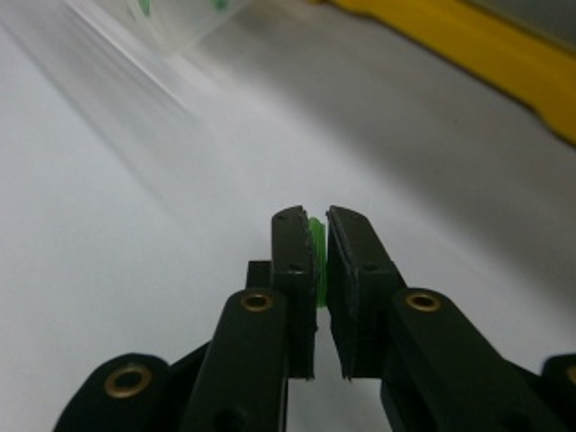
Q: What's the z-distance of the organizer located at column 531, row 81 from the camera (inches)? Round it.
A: around 5 in
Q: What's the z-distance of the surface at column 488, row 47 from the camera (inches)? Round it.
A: around 5 in
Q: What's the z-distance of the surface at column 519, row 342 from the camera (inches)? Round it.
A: around 4 in
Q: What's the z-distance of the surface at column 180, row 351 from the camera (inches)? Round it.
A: around 5 in
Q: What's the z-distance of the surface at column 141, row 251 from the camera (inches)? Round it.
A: around 5 in
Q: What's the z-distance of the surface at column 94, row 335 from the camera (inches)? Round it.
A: around 5 in
